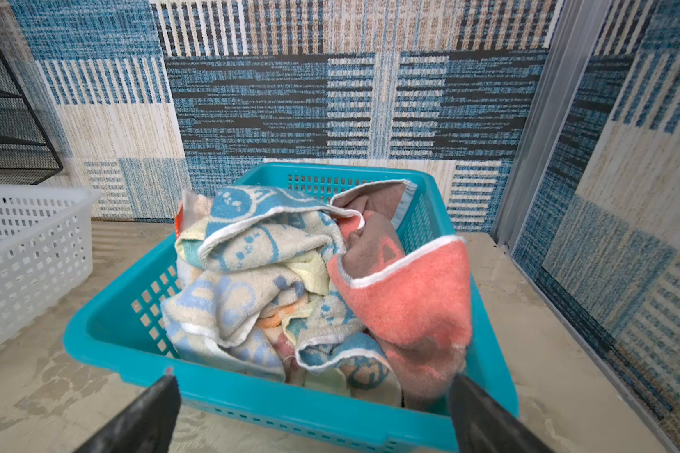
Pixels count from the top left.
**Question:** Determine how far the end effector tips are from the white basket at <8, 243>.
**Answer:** 32.6 centimetres

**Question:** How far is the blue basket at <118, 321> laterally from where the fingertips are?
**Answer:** left 13.8 centimetres

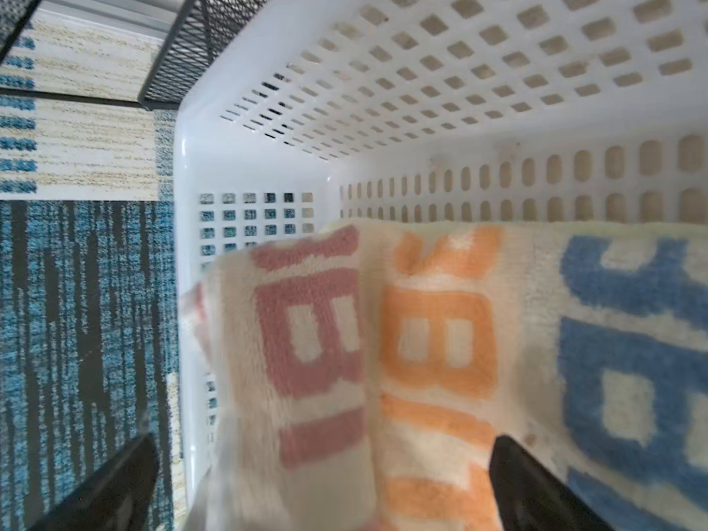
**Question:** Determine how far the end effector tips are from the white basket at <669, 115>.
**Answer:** 13.9 centimetres

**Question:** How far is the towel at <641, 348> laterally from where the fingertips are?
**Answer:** right 7.5 centimetres

